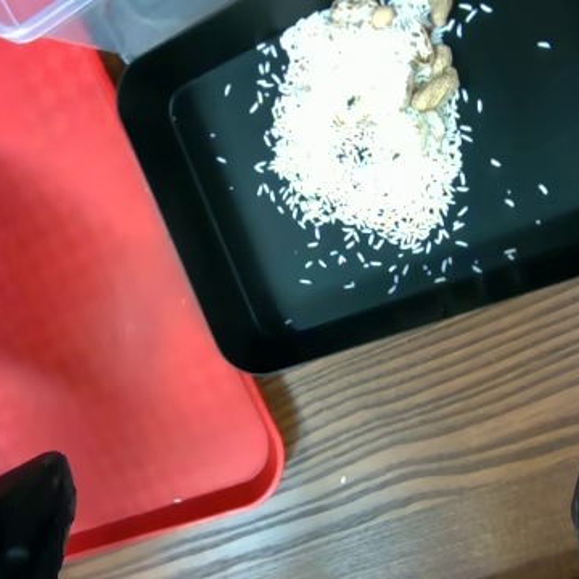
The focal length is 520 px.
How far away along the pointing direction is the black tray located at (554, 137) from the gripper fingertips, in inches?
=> 8.3 in.
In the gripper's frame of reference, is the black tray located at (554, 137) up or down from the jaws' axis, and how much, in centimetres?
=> 3.0 cm up.
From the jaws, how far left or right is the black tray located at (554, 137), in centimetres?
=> 12.0 cm to the right.
